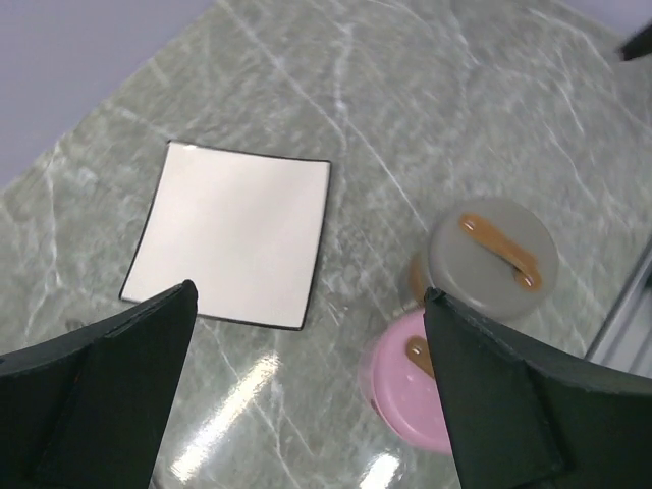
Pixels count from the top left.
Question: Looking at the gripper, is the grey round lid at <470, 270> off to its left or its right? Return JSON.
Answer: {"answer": "right"}

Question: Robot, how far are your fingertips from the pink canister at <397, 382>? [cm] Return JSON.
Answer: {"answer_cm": 17.9}

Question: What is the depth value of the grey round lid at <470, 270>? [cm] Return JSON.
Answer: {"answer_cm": 32.4}

